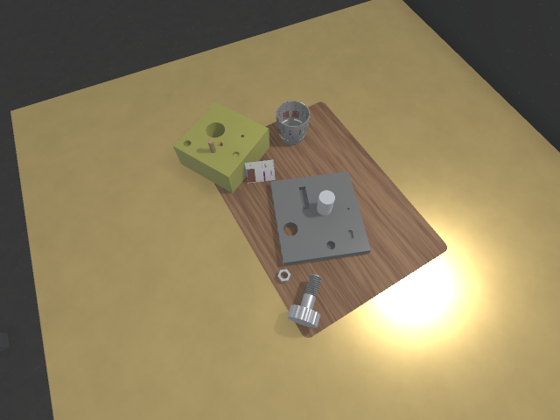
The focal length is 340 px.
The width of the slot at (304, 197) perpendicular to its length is 12mm.
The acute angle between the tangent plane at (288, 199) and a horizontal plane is 0 degrees.
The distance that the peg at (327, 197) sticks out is 43mm.
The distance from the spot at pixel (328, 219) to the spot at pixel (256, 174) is 161mm.
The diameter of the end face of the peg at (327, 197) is 27mm.
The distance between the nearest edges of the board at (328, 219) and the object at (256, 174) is 11mm.
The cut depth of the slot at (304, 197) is 11mm.
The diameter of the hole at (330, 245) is 16mm.
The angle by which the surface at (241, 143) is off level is 0 degrees.
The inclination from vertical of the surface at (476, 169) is 90 degrees.
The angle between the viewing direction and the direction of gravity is 27 degrees.
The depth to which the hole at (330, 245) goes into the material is 12mm.
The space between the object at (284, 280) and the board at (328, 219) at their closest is 10mm.
